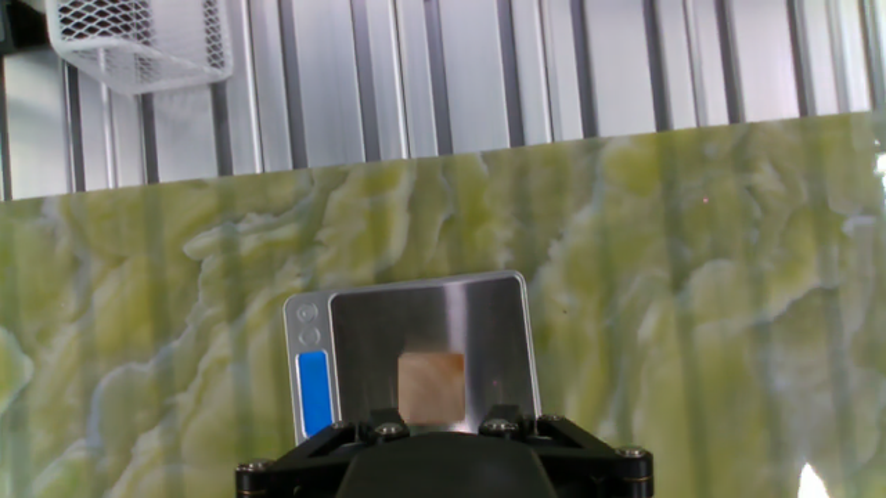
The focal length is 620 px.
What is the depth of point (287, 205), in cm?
33.9
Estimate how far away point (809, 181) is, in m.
0.343
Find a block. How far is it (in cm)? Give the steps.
Position in the image: (432, 385)
Edge pixels: (398, 389), (464, 389)
Span in the image = 464 - 398 = 66 px
True span ~ 3.1 cm
Distance = focal length * true span / span in the image = 620 * 3.1 / 66 = 29.1 cm
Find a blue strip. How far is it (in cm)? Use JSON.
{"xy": [314, 392], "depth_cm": 32.4}
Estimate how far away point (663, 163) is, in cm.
34.2
